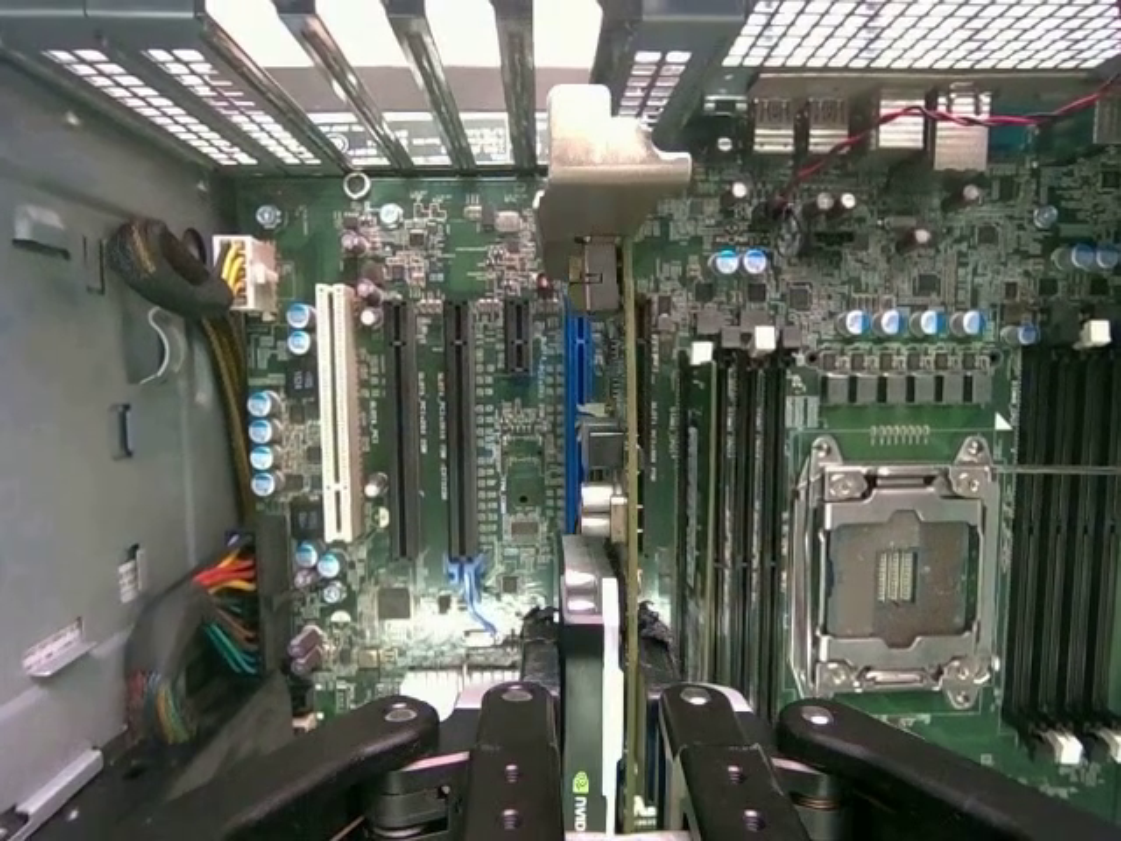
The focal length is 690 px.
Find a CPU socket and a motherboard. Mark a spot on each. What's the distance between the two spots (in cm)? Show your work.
CPU socket: at (894, 542), depth ≈ 24.7 cm
Motherboard: at (862, 515), depth ≈ 24.3 cm
Difference in the image plane ≈ 1.7 cm
Depth difference = 24.7 - 24.3 = 0.4 cm
Total distance = sqrt(difference in the image plane^2 + depth difference^2) = sqrt(1.7^2 + 0.4^2) = 1.7 cm
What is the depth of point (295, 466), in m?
0.24
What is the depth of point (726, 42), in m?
0.14
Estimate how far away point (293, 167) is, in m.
0.22
